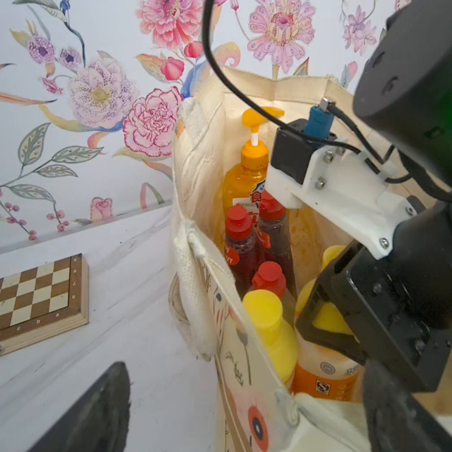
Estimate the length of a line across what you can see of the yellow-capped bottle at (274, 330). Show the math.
Actual size ≈ 6.6 cm
Edge pixels: (255, 290), (294, 370)
Size in pixels = √((294 - 255)² + (370 - 290)²) = 89 px
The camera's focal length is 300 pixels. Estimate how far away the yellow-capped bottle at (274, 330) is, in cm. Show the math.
Distance = focal length · actual size / size in pixels = 300 · 6.6 / 89 = 22.2 cm
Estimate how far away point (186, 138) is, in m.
0.291
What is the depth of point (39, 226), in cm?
62.5
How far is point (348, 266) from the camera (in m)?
0.159
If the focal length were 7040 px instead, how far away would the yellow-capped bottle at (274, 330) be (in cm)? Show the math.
Distance = focal length · actual size / size in pixels = 7040 · 6.6 / 89 = 522.1 cm
